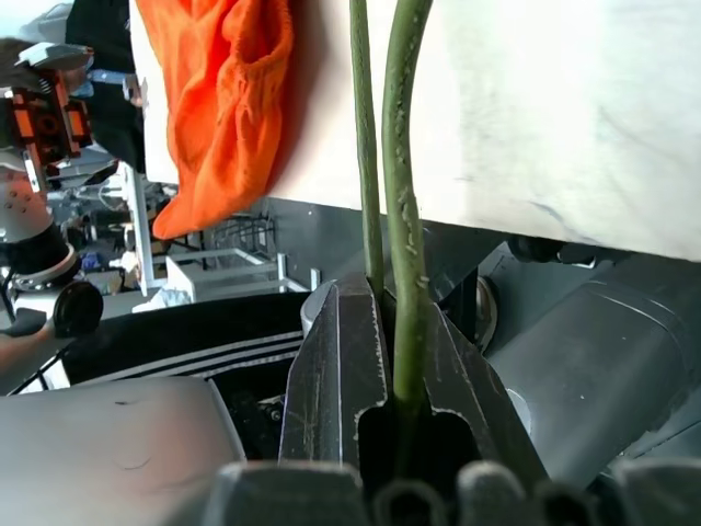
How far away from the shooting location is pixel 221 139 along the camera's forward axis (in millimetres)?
273

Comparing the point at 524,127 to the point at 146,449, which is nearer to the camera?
the point at 524,127

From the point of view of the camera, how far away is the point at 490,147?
14.1 cm

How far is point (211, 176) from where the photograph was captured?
0.963 feet

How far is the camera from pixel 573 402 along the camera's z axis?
9.90 inches

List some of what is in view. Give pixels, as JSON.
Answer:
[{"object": "hanger wire", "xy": [404, 219]}]

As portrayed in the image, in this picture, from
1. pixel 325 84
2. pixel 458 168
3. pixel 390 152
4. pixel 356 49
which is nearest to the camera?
pixel 390 152

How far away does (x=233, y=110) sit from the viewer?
0.250 meters

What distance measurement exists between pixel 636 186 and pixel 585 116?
0.023 metres

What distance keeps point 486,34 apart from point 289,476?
13.7cm

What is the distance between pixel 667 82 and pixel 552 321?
23.8 cm

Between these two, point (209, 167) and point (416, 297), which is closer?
point (416, 297)

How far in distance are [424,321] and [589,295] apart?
0.298 meters

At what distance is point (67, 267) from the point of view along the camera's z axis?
0.436 meters

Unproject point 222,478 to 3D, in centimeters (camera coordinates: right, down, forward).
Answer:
(-1.3, 2.3, 4.6)

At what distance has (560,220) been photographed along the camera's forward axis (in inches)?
4.89

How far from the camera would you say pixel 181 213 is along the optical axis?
1.251ft

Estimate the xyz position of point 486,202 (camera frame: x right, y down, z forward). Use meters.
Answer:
(0.048, -0.020, 0.145)
